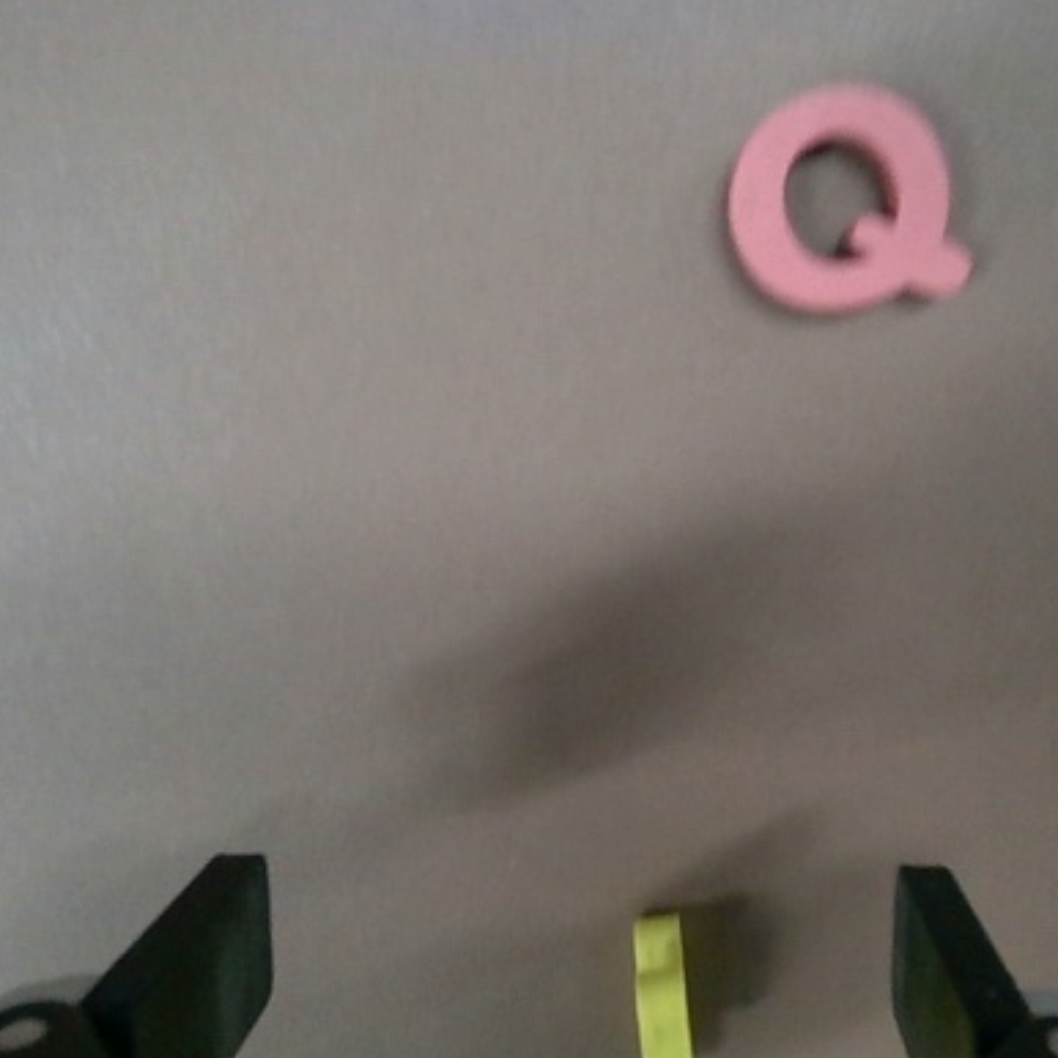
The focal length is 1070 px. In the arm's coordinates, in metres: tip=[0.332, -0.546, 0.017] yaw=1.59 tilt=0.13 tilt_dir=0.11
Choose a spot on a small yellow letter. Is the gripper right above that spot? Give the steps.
Small yellow letter: at (664, 999)
Going straight down, the gripper lands at: (590, 831)
Error right in the image ≈ 0.013 m
Error up in the image ≈ -0.022 m
Image right, in the arm's axes = (cos(yaw), sin(yaw)) = (cos(1.59), sin(1.59)) = (-0.019, 1.000)
Image up, in the arm's axes = (-sin(yaw), cos(yaw)) = (-1.000, -0.019)
Move = error right · image right + error up · image up = 0.013 · (-0.019, 1.000) + (-0.022) · (-1.000, -0.019) = (0.022, 0.013) m
Target = tip + move = (0.332, -0.546) + (0.022, 0.013) = (0.354, -0.533) m
Length of the move = √(0.022² + 0.013²) = 0.026 m
Lined up (within 0.02 m)? 0.026 ≥ 0.02, so no
